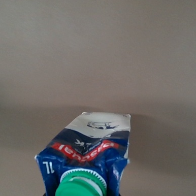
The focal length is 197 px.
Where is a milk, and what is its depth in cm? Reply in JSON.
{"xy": [91, 146], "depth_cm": 13.8}
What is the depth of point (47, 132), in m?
0.40
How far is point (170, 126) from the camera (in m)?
0.37
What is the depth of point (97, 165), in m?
0.11
